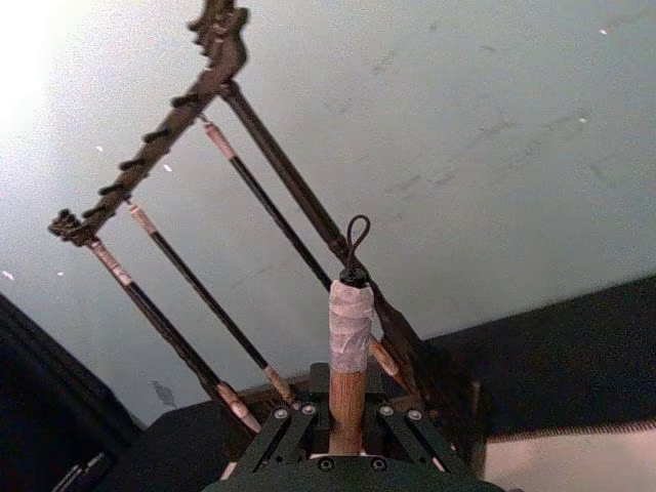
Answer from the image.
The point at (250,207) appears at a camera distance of 19.9 inches.
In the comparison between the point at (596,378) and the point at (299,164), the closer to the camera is the point at (596,378).
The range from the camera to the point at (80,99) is 20.6 inches.
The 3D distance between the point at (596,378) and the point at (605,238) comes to 5.1 inches.
